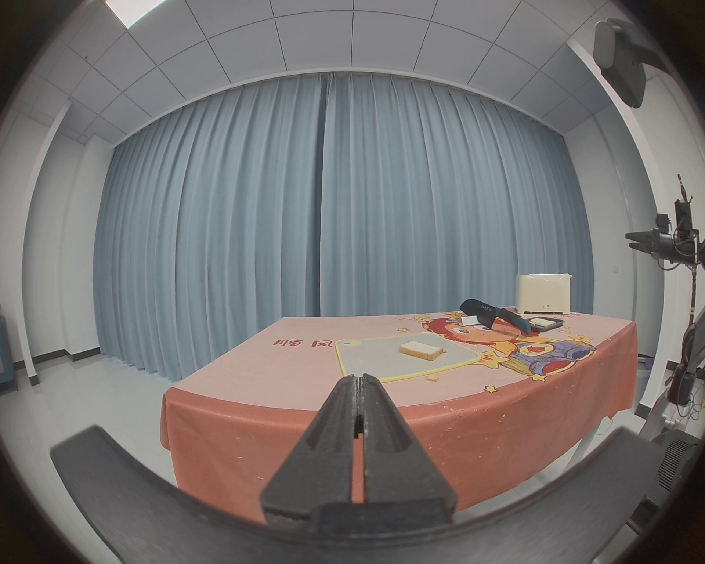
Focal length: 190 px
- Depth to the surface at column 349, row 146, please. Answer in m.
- 1.232 metres.
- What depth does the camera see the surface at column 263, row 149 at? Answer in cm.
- 120.5 centimetres.
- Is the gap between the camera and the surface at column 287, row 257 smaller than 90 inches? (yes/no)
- Yes.
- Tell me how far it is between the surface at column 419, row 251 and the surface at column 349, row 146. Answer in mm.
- 923 millimetres.
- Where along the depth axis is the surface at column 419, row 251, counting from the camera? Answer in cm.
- 126.8 centimetres.
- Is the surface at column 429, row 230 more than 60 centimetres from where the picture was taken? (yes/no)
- Yes.
